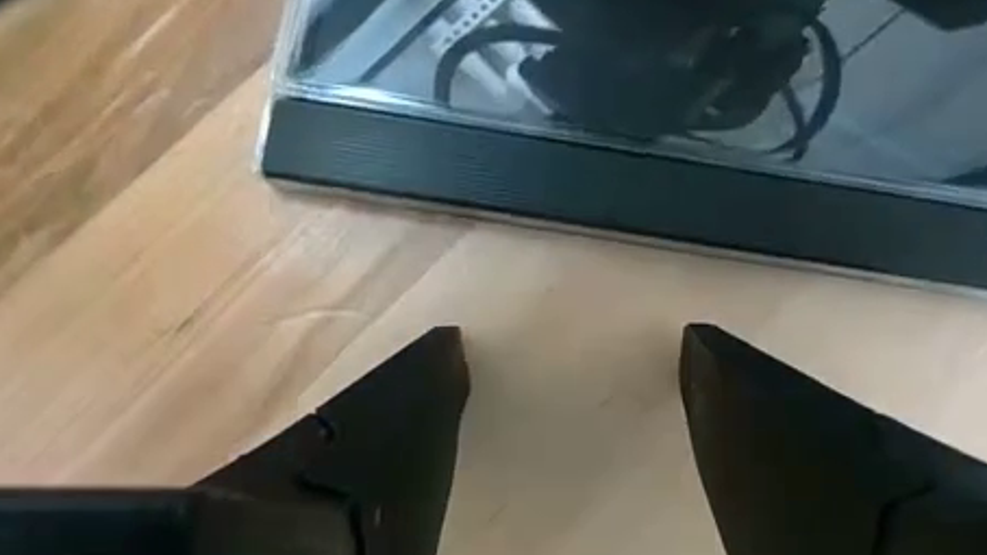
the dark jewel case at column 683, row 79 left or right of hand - right
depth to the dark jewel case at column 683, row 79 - 11.7 centimetres
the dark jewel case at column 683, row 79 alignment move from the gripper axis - 1.8 centimetres to the right, 4.0 centimetres up
